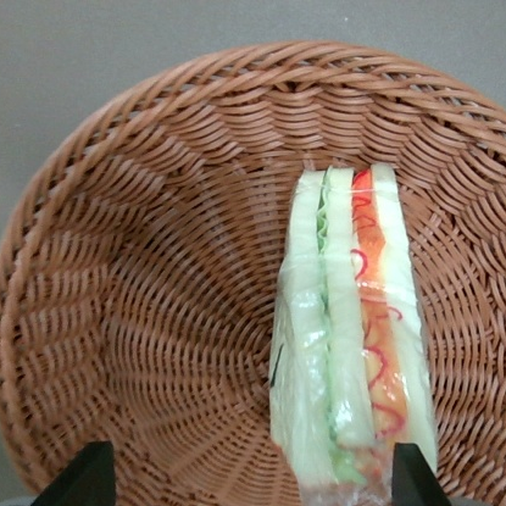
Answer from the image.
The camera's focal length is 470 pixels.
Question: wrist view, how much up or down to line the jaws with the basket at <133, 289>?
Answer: 4.2 centimeters up.

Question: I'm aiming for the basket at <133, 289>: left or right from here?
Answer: Left.

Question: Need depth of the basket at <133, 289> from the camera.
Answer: Approx. 25.3 centimeters.

